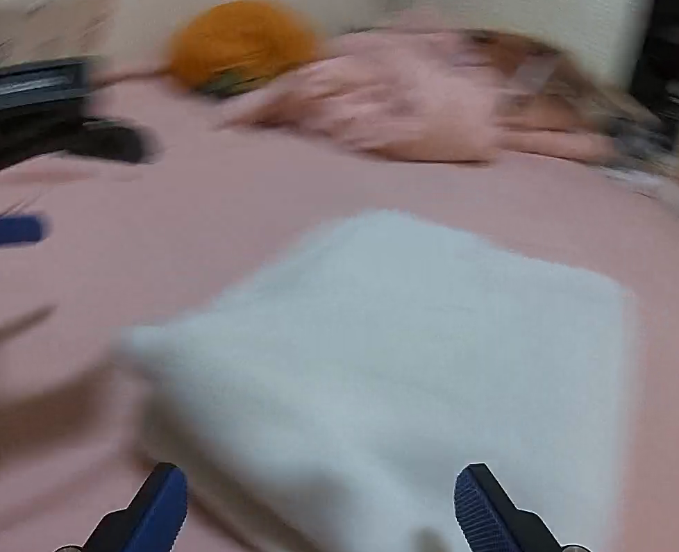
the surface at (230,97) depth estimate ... 80.6 centimeters
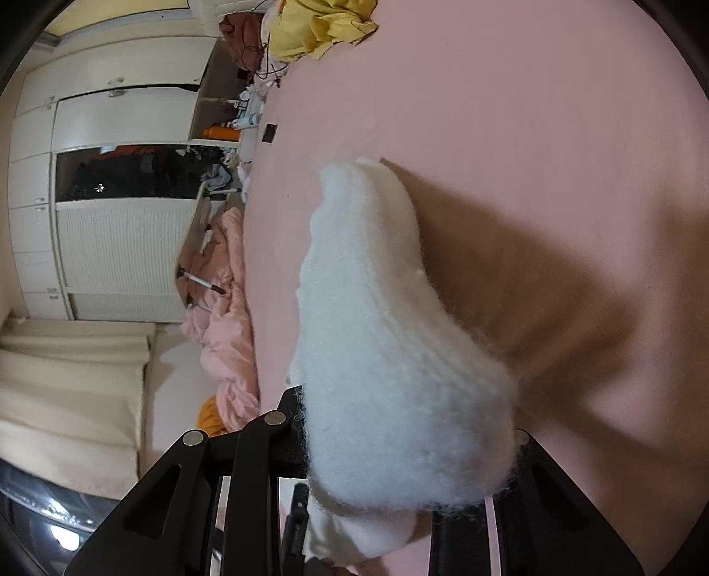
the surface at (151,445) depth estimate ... 95.4 centimeters
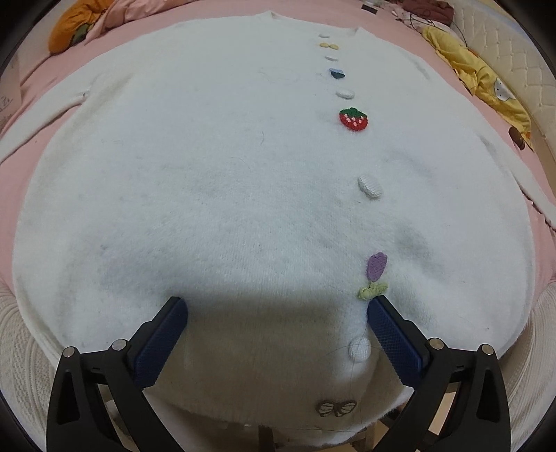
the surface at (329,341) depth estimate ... 8.7 centimeters
